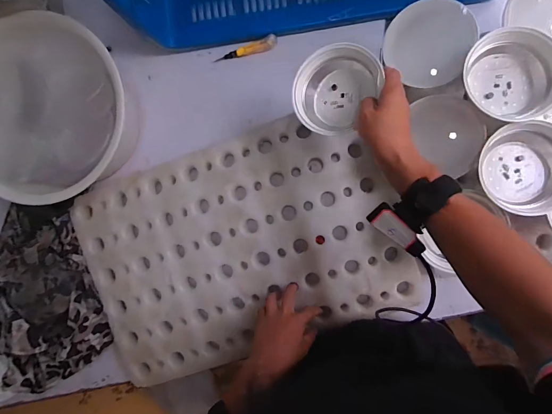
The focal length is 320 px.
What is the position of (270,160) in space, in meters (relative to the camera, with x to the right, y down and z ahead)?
(-0.009, -0.078, 0.552)

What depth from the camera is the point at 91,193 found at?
0.590 m

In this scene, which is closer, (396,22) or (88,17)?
(396,22)

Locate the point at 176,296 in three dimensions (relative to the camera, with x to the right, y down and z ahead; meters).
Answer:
(-0.176, 0.158, 0.572)

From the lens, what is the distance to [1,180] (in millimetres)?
500

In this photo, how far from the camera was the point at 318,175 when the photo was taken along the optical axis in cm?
54.7

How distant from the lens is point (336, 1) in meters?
0.535

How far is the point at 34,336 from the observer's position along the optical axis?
57.1 cm

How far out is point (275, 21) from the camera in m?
0.550

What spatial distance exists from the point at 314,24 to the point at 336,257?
0.391 m

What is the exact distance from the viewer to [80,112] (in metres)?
0.529

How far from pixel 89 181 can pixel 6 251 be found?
0.807 feet

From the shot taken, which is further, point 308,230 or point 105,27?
point 105,27

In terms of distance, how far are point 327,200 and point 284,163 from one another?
9.8cm

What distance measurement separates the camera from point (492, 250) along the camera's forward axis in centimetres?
28.1

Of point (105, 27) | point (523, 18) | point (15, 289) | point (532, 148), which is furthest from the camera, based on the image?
point (105, 27)

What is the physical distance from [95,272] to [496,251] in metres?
0.603

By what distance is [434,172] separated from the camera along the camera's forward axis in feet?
1.075

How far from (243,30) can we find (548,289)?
1.797ft

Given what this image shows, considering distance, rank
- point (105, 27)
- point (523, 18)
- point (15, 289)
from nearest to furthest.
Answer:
1. point (523, 18)
2. point (15, 289)
3. point (105, 27)

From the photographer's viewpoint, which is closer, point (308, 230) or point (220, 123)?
point (308, 230)

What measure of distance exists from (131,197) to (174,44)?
10.88 inches

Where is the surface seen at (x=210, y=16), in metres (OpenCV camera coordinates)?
(-0.112, -0.327, 0.557)
